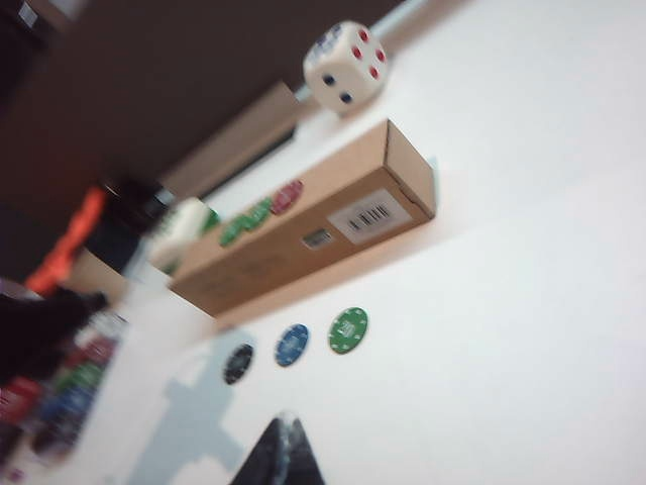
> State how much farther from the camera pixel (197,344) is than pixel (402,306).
187 millimeters
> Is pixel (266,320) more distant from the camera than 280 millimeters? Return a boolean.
True
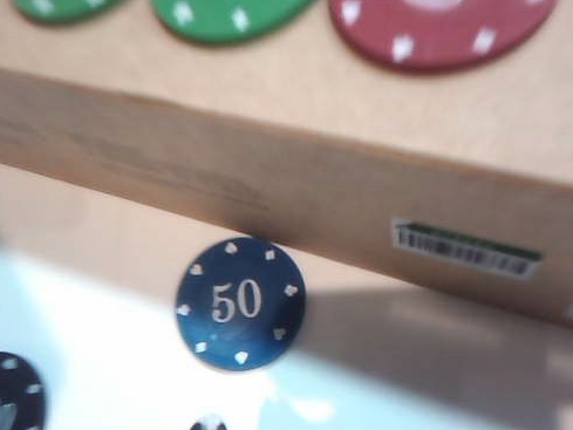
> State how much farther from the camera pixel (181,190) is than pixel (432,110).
58 millimeters
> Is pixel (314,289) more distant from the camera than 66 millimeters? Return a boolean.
True
